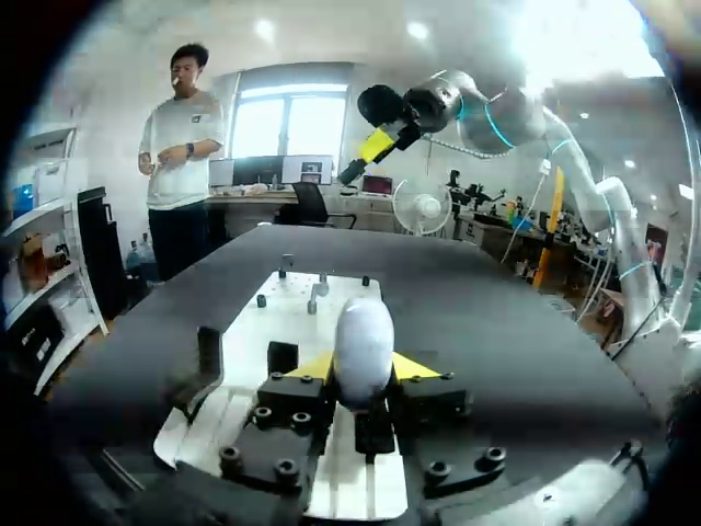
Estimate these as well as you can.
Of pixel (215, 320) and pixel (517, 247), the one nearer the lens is pixel (215, 320).
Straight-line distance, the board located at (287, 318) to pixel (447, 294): 23.0 centimeters.
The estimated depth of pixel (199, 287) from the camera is 27.1 centimeters.
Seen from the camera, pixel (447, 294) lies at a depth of 32.8 centimeters.
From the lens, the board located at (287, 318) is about 22.9 centimeters away.
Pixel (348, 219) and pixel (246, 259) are 182.3 centimeters apart.
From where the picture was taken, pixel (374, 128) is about 235.2 centimeters away.
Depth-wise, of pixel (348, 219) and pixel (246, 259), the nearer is pixel (246, 259).
